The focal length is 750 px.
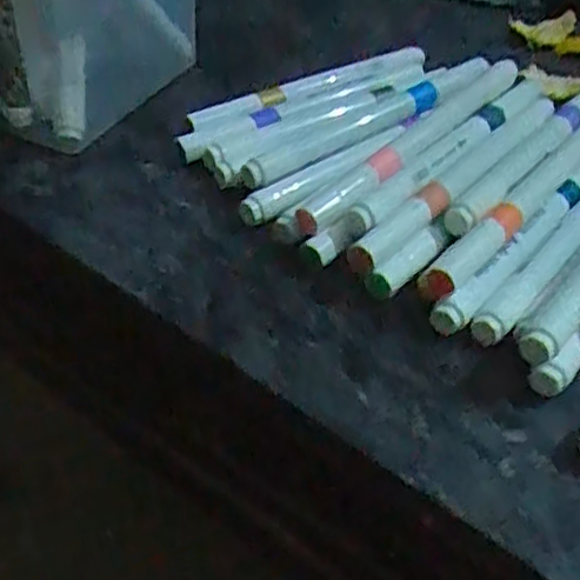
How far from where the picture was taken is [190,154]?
0.312 metres

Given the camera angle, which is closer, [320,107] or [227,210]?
[227,210]

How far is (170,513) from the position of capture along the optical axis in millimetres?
725

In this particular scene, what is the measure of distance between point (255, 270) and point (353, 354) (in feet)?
0.178

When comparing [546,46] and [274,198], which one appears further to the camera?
[546,46]

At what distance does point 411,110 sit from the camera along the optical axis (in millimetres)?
336

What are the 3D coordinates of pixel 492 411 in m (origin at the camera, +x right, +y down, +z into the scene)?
(0.062, 0.037, 0.232)

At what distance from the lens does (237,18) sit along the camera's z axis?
41.6 cm

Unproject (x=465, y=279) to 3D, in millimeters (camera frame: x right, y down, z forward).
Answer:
(58, -3, 255)

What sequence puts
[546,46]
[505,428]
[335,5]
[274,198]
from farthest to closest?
[335,5] > [546,46] > [274,198] > [505,428]

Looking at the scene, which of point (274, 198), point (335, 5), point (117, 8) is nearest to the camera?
point (274, 198)

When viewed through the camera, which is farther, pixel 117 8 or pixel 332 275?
pixel 117 8

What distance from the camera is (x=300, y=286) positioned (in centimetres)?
26.8

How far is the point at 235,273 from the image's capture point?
273mm

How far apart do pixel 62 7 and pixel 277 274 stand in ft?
0.461

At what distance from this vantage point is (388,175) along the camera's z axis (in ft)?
0.944

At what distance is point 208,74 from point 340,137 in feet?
0.354

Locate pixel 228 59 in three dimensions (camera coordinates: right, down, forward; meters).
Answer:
(-0.032, -0.121, 0.405)

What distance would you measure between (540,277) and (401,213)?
5.4 cm

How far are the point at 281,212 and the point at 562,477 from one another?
136 millimetres

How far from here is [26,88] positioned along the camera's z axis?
318 mm

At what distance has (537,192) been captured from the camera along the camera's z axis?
11.57 inches

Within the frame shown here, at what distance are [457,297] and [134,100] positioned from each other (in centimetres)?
18.9
